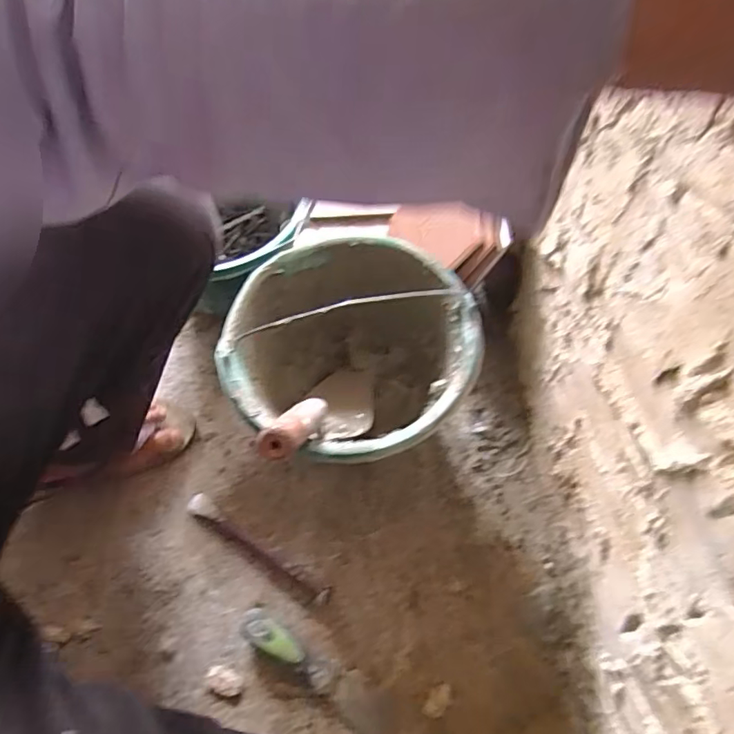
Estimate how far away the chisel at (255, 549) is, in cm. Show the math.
Edge pixels: (190, 500), (326, 602)
True span ≈ 19.9 cm
Span in the image = √((326 - 190)² + (602 - 500)²) = 170 px
Focal length ≈ 540 px
Depth = focal length × true span / span in the image = 540 × 19.9 / 170 = 63.2 cm
